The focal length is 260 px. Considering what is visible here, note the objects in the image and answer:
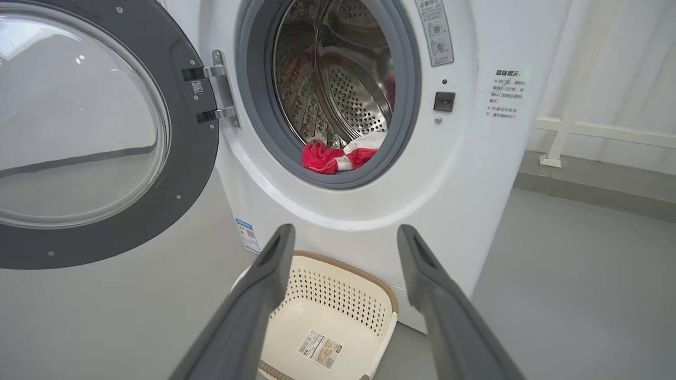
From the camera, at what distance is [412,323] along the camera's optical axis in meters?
0.512

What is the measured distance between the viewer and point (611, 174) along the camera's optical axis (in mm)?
888

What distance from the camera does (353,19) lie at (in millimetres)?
583

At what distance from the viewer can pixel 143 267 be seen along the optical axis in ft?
2.420

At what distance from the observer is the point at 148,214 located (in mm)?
460

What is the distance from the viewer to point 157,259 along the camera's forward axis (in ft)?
2.496

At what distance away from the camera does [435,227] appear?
14.74 inches

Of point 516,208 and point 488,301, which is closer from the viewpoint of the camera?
point 488,301

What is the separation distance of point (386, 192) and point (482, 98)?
0.642 ft

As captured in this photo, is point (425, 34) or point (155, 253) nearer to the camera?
point (425, 34)

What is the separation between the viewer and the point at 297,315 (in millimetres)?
578

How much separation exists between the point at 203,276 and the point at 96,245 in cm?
31.3

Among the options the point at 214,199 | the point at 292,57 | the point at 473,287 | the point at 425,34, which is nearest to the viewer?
the point at 425,34

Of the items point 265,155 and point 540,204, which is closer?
point 265,155

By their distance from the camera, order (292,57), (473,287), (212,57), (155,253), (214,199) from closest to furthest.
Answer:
(473,287) < (212,57) < (292,57) < (155,253) < (214,199)

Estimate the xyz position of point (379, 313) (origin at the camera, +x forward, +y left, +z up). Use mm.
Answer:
(496, -82, -242)

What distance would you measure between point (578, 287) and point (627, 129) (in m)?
0.602

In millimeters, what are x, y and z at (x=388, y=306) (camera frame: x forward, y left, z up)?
(452, -91, -209)

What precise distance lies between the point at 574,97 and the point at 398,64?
892 mm

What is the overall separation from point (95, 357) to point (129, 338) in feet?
0.217

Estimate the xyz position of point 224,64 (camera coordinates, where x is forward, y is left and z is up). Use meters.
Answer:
(0.466, 0.204, 0.225)

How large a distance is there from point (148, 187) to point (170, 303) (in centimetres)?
34.9

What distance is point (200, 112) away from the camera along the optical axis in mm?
467
